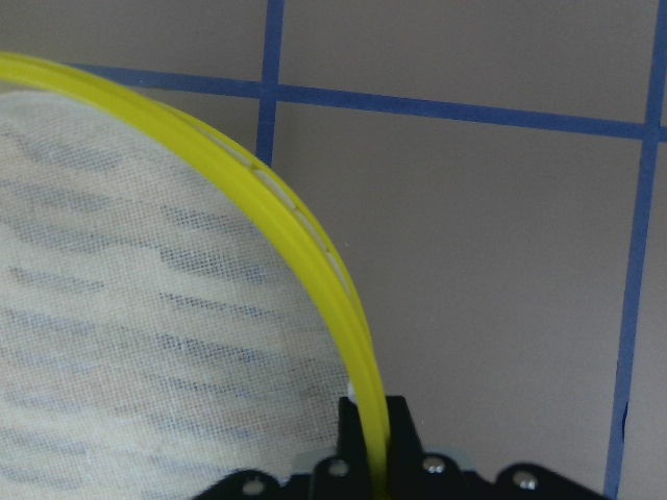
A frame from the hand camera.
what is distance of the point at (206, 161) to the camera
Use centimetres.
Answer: 11.8
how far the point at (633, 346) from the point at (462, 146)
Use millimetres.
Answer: 166
